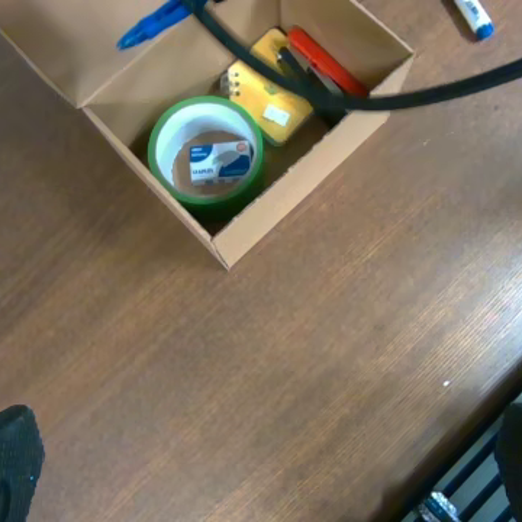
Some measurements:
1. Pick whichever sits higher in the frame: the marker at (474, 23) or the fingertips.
In the frame, the marker at (474, 23) appears higher than the fingertips.
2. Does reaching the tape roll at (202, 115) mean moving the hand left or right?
Left, judging by the image.
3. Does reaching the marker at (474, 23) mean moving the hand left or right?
Right, judging by the image.
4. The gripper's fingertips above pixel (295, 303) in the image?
No.
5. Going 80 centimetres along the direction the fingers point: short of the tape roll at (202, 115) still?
no
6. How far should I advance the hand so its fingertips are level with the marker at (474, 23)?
Roughly 40.0 centimetres.
